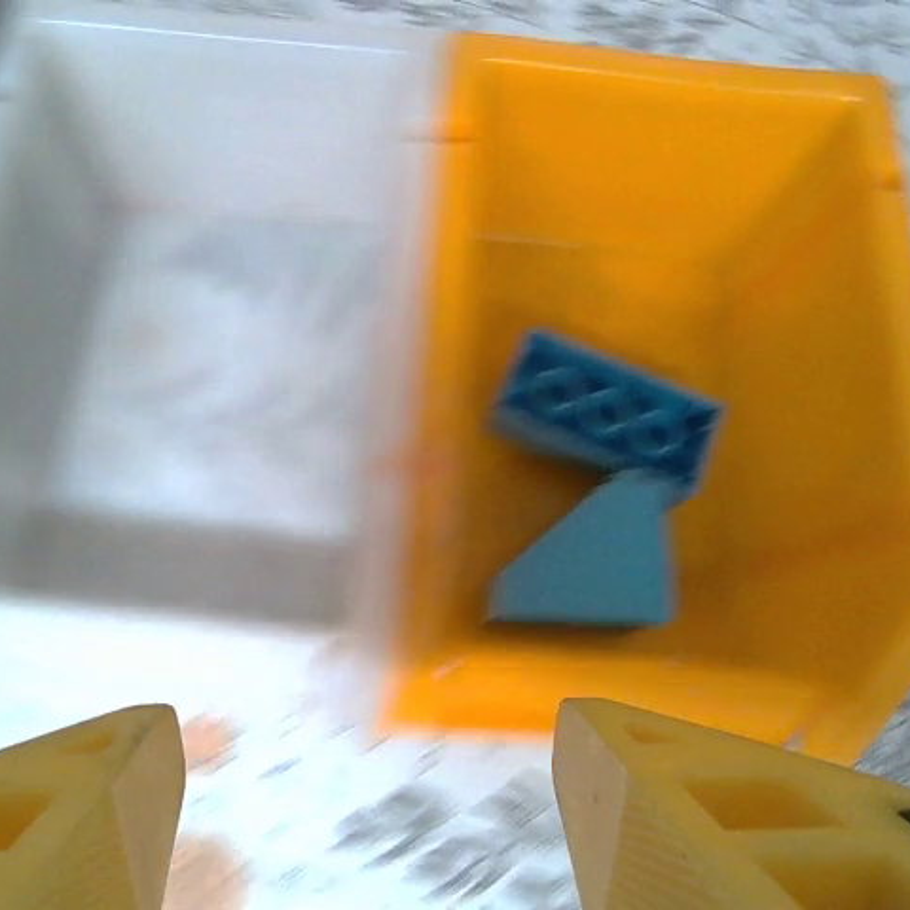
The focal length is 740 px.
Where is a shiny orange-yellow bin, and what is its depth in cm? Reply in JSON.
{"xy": [698, 218], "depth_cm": 24.3}
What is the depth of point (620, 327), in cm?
25.6
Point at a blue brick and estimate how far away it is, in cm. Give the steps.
Pixel: (571, 402)
Edge pixels: (508, 377), (706, 455)
Size in pixels = √((706 − 508)² + (455 − 377)²) = 213 px
Physical size ≈ 6.2 cm
Distance from the camera = focal length × physical size ÷ size in pixels = 740 × 6.2 ÷ 213 = 21.5 cm
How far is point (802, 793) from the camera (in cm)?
6.7
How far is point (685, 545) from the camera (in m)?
0.23
